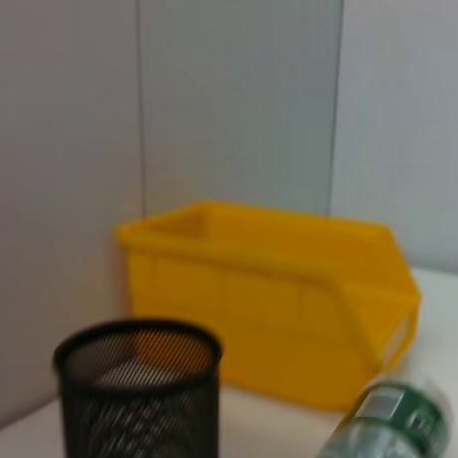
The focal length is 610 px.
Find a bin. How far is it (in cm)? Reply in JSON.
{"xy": [268, 300], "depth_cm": 43.8}
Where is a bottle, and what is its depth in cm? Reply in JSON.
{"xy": [383, 430], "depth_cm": 32.7}
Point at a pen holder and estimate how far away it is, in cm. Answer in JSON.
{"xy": [137, 400], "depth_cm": 27.3}
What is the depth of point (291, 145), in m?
0.74
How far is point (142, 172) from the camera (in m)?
0.51
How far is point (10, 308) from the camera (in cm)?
41.0
